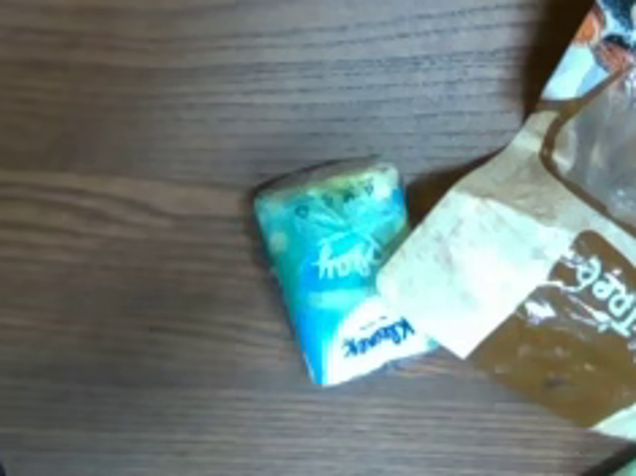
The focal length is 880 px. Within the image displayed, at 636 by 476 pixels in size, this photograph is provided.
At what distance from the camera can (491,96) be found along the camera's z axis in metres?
0.340

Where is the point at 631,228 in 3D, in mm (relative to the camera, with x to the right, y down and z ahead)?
(115, -3, 313)

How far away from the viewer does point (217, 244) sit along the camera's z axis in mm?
342

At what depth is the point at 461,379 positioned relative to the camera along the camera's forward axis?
0.358 metres

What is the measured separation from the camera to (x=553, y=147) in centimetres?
32.5

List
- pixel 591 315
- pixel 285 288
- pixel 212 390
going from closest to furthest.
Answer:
pixel 591 315 → pixel 285 288 → pixel 212 390

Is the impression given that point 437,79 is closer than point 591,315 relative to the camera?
No

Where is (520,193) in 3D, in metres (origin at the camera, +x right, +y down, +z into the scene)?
(0.073, -0.016, 0.309)

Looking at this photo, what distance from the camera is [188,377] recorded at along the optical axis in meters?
0.349

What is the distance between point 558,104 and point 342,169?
8.3 centimetres

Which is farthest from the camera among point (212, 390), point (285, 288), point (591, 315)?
point (212, 390)

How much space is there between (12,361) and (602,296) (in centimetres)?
21.8

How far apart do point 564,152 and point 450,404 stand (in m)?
0.113

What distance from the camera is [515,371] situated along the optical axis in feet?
1.033

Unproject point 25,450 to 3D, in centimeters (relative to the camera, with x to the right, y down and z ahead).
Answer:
(-10.9, 7.9, 35.0)

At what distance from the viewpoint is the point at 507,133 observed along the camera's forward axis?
343mm

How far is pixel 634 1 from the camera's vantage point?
0.916 ft

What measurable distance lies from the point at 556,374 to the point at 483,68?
4.73 inches

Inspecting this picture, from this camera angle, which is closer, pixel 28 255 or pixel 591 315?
pixel 591 315

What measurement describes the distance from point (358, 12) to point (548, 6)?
76 millimetres

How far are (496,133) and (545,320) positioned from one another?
0.080 metres

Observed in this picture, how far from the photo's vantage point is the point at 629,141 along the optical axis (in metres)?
0.305

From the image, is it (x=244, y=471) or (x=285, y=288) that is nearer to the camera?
(x=285, y=288)
